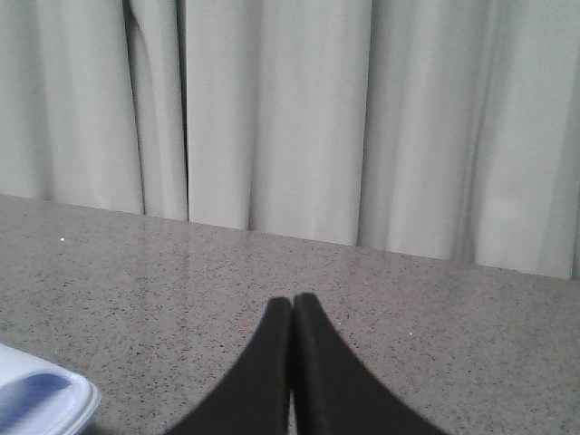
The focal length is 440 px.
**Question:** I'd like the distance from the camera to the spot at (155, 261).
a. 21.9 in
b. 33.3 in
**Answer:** a

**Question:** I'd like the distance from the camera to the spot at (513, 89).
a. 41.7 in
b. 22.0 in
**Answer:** b

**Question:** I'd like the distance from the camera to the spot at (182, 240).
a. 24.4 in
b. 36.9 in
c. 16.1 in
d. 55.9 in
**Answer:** a

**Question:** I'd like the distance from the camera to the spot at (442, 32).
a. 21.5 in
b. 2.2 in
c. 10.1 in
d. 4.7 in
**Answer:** a

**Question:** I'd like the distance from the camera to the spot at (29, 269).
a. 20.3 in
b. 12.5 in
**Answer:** a

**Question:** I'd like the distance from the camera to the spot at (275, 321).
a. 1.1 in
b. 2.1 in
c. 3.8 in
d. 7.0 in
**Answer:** c

